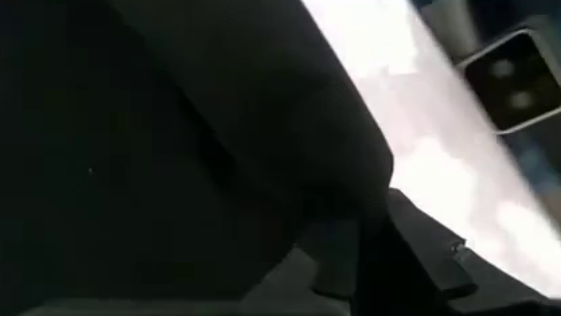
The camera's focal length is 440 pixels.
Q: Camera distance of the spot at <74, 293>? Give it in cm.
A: I'd estimate 12.0 cm.
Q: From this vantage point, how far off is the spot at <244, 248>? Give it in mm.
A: About 142 mm from the camera.
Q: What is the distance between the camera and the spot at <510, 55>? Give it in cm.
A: Maybe 19.4 cm.
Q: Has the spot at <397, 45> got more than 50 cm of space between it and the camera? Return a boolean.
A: False
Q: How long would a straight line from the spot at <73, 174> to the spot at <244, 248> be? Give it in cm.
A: I get 5.4 cm.
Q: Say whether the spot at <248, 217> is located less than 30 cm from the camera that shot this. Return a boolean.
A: True
